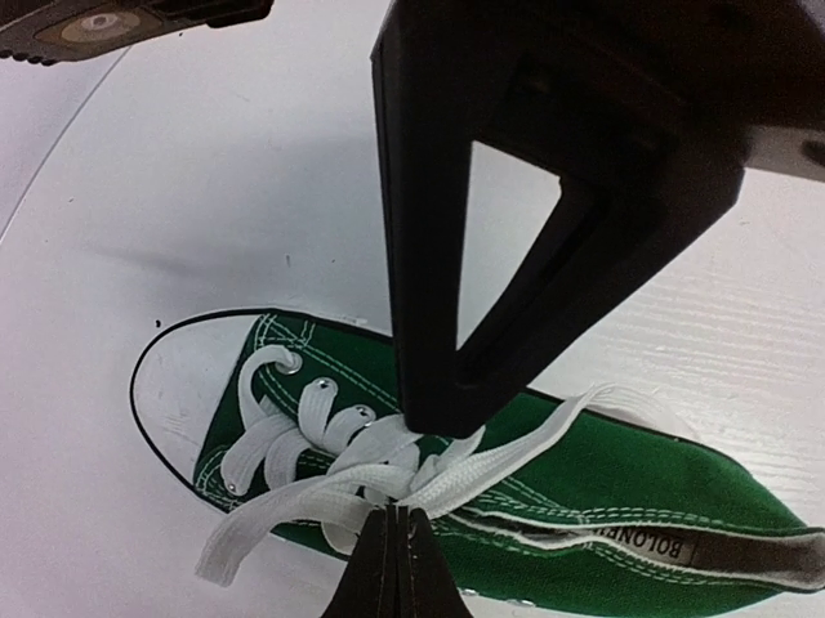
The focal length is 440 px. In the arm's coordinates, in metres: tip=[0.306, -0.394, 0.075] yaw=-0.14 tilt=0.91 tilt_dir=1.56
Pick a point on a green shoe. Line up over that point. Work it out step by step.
Green shoe: at (569, 507)
Spot straight below the gripper: (433, 513)
Error right in the image ~ 0.042 m
Error up in the image ~ 0.001 m
Image right, in the arm's axes = (cos(yaw), sin(yaw)) = (cos(-0.14), sin(-0.14)) = (0.990, -0.140)
Image up, in the arm's axes = (-sin(yaw), cos(yaw)) = (0.140, 0.990)
Move = error right * image right + error up * image up = 0.042 * (0.990, -0.140) + 0.001 * (0.140, 0.990) = (0.042, -0.005) m
Target = tip + move = (0.306, -0.394) + (0.042, -0.005) = (0.348, -0.399) m
Distance to move = sqrt(0.042**2 + (-0.005)**2) = 0.042 m
Lined up before the move (within 0.02 m)? 0.042 >= 0.02, so no
